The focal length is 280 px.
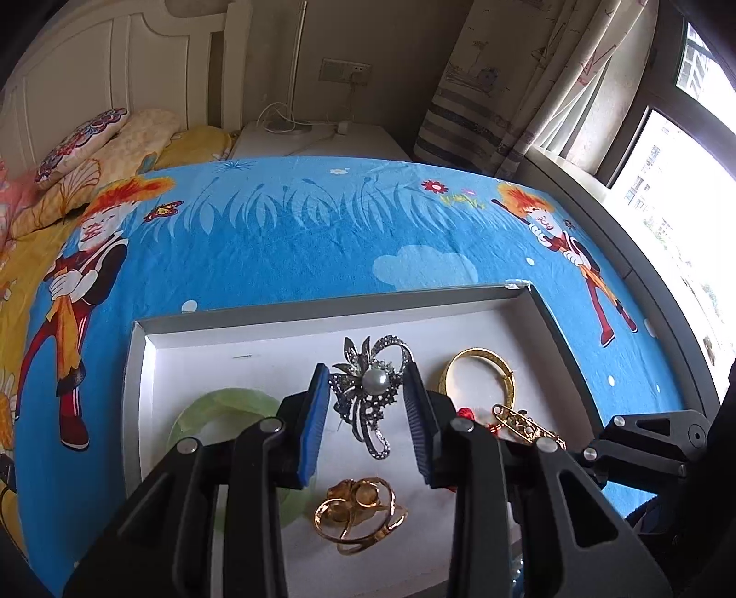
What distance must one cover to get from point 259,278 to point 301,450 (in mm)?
157

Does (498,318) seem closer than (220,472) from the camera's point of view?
No

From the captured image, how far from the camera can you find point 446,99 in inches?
25.79

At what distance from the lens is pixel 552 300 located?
262mm

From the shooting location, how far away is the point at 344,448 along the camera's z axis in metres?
0.141

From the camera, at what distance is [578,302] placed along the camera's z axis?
0.274 m

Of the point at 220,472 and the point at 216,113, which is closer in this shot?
the point at 220,472

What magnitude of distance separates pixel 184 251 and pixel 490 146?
773 millimetres

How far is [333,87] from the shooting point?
30.57 inches

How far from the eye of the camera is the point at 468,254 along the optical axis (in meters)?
0.272

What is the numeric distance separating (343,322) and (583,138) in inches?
36.06

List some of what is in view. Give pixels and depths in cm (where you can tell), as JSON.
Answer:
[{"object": "shallow white tray", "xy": [193, 343], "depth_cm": 15.1}, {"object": "gold safety pin", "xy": [525, 423], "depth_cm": 15.7}, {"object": "green jade bangle", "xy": [207, 414]}, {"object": "window", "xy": [667, 184]}, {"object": "gold bangle", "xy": [481, 375]}, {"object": "silver pearl brooch", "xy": [375, 391], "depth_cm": 11.6}]

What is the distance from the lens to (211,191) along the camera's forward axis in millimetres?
259

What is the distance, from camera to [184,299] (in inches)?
6.95

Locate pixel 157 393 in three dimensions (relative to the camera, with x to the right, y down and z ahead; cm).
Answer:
(-12.6, 5.4, 13.0)

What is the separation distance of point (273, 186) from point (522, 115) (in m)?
0.590

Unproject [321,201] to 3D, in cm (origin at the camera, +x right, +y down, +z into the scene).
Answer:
(-4.7, -10.5, 27.7)

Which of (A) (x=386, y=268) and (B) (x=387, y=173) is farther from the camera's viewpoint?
(B) (x=387, y=173)
